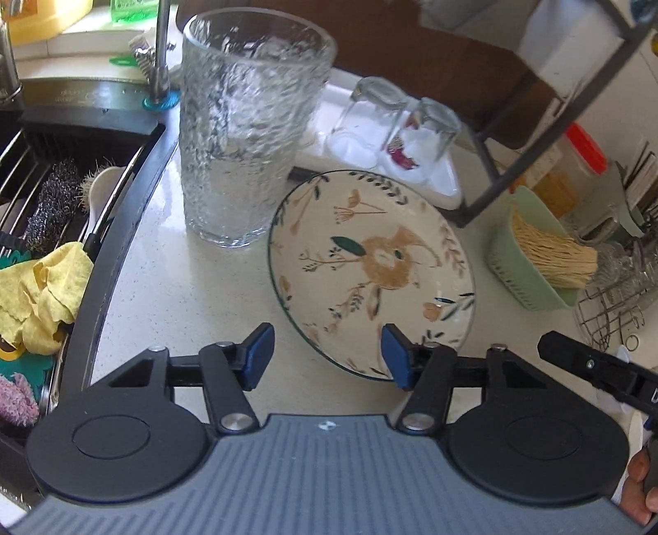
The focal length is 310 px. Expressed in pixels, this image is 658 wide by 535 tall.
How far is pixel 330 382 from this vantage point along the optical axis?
0.673ft

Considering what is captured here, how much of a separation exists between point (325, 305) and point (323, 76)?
155mm

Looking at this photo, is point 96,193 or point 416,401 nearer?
point 416,401

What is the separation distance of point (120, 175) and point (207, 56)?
22.8 centimetres

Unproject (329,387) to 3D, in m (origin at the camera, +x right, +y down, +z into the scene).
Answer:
(0.001, 0.090, 0.203)

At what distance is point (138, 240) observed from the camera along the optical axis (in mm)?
205

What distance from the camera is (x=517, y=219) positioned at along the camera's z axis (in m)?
0.290

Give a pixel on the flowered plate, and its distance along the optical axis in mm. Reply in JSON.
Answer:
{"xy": [370, 271], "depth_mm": 253}

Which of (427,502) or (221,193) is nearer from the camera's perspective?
(427,502)

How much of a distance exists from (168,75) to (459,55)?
0.302m

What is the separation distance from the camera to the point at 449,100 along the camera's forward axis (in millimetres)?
279

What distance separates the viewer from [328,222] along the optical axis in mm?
262

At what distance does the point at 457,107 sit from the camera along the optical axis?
11.23 inches

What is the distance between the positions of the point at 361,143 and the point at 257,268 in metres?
0.168

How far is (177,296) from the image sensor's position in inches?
7.79

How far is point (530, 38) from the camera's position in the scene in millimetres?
153

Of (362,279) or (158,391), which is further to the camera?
(362,279)

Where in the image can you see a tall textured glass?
(246, 132)

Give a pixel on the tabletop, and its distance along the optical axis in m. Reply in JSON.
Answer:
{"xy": [198, 296], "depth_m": 0.203}

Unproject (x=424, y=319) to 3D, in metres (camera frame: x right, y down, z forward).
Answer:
(0.080, 0.051, 0.249)
